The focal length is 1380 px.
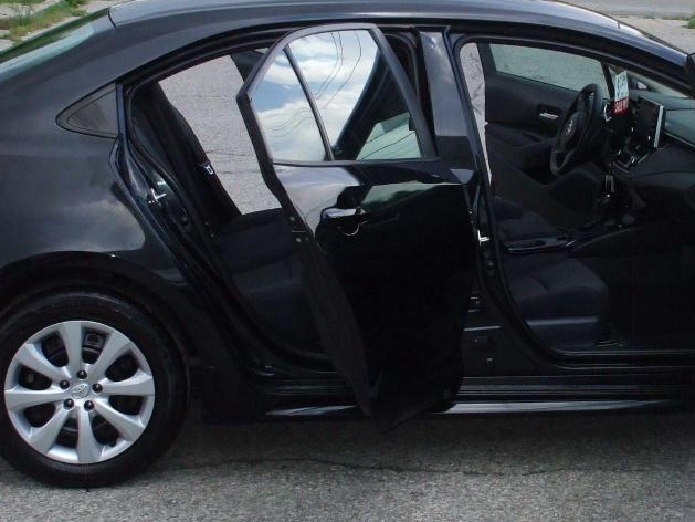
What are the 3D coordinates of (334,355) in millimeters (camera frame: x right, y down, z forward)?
(-38, 275, 4019)

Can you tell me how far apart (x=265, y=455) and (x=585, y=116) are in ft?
6.09

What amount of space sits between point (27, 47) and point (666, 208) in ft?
7.53

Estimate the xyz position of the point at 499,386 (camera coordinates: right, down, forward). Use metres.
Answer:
(0.49, 0.41, 4.43)

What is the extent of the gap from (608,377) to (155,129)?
175cm

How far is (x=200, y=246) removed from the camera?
14.5ft

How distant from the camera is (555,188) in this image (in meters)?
5.47

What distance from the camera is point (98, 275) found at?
4319 mm

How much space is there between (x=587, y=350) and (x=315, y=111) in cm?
126

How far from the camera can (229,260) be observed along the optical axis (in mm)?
5082

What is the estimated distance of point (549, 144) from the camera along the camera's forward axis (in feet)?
18.6

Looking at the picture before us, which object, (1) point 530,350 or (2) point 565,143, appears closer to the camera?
(1) point 530,350

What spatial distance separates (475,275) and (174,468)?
1.24 metres

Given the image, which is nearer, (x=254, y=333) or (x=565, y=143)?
(x=254, y=333)

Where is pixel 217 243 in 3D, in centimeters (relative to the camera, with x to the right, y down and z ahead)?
(-46, -6, 492)

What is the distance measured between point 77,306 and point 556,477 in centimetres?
165

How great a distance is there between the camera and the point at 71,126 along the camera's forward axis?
14.4 feet

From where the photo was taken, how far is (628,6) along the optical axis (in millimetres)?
23153

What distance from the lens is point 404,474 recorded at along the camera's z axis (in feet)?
15.1

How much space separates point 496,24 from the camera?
440cm
